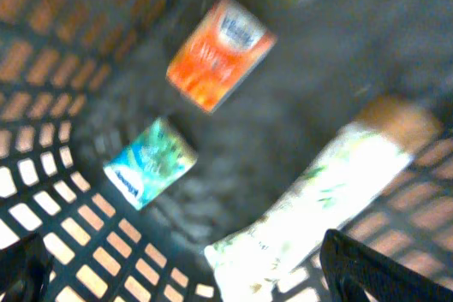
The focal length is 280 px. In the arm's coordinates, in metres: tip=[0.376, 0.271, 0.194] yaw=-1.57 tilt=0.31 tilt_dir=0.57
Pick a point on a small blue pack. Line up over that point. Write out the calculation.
Small blue pack: at (151, 161)
Going straight down, the gripper lands at: (217, 149)
Gap right in the picture ≈ -0.054 m
Gap up in the picture ≈ -0.007 m
Picture right, in the arm's axes = (cos(yaw), sin(yaw)) = (cos(-1.57), sin(-1.57)) = (0.001, -1.000)
Picture up, in the arm's axes = (-sin(yaw), cos(yaw)) = (1.000, 0.001)
Move = gap right × picture right + gap up × picture up = -0.054 × (0.001, -1.000) + (-0.007) × (1.000, 0.001) = (-0.007, 0.054) m
Target = tip + move = (0.376, 0.271) + (-0.007, 0.054) = (0.369, 0.325) m
Distance to move = √((-0.007)² + 0.054²) = 0.054 m
Already lined up (within 0.02 m)? 0.054 ≥ 0.02, so no
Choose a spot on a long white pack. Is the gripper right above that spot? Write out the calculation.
Long white pack: at (313, 209)
Going straight down, the gripper lands at: (217, 149)
Gap right in the picture ≈ 0.077 m
Gap up in the picture ≈ -0.033 m
Picture right, in the arm's axes = (cos(yaw), sin(yaw)) = (cos(-1.57), sin(-1.57)) = (0.001, -1.000)
Picture up, in the arm's axes = (-sin(yaw), cos(yaw)) = (1.000, 0.001)
Move = gap right × picture right + gap up × picture up = 0.077 × (0.001, -1.000) + (-0.033) × (1.000, 0.001) = (-0.033, -0.077) m
Target = tip + move = (0.376, 0.271) + (-0.033, -0.077) = (0.343, 0.194) m
Distance to move = √((-0.033)² + (-0.077)²) = 0.084 m
Lined up (within 0.02 m)? 0.084 ≥ 0.02, so no
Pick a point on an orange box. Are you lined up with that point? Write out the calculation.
Orange box: at (219, 52)
Going straight down, the gripper lands at: (217, 149)
Gap right in the picture ≈ 0.001 m
Gap up in the picture ≈ 0.084 m
Picture right, in the arm's axes = (cos(yaw), sin(yaw)) = (cos(-1.57), sin(-1.57)) = (0.001, -1.000)
Picture up, in the arm's axes = (-sin(yaw), cos(yaw)) = (1.000, 0.001)
Move = gap right × picture right + gap up × picture up = 0.001 × (0.001, -1.000) + 0.084 × (1.000, 0.001) = (0.084, -0.001) m
Target = tip + move = (0.376, 0.271) + (0.084, -0.001) = (0.460, 0.270) m
Distance to move = √(0.084² + (-0.001)²) = 0.084 m
Lined up (within 0.02 m)? 0.084 ≥ 0.02, so no
